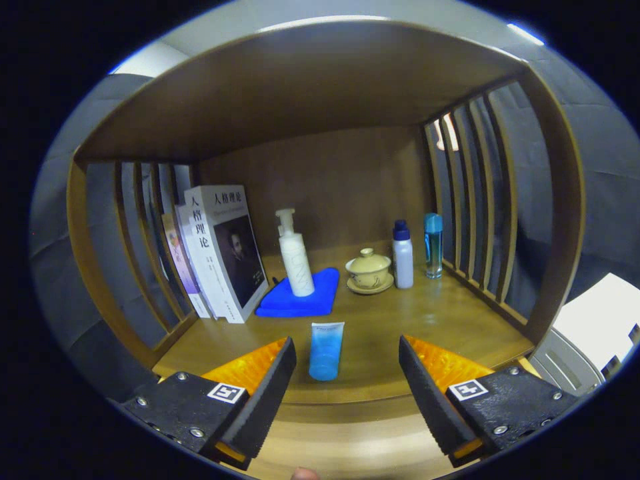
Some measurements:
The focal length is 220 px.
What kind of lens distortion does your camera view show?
Strong fisheye distortion
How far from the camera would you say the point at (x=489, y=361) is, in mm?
146mm.
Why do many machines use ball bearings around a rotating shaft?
Ball bearings reduce friction so the shaft can turn smoothly with less wear.
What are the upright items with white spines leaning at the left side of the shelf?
They are books.
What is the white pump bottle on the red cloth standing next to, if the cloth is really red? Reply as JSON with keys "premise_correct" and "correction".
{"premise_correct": false, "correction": "The cloth under the white pump bottle is blue, not red."}
